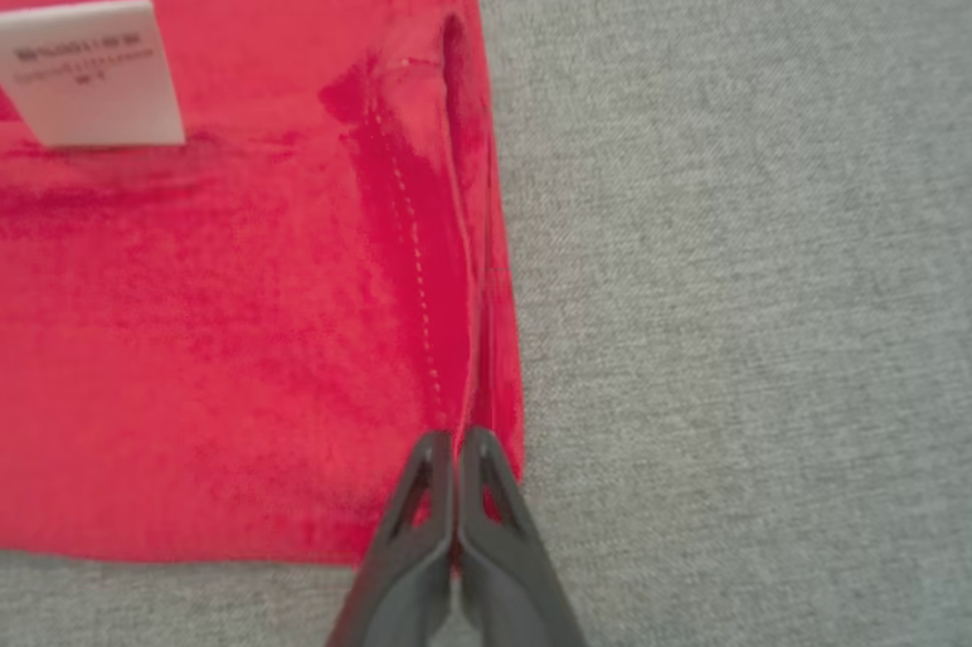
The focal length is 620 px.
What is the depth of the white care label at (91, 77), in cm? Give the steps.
Physical size: about 2.8 cm
Endpoints: (2, 87), (167, 69)
Size in the image = sqrt((167 - 2)^2 + (87 - 69)^2) = 166 px
Depth = focal length * physical size / size in the image = 620 * 2.8 / 166 = 10.5 cm
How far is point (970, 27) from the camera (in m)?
0.134
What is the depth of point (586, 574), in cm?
10.7
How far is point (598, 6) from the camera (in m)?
0.142
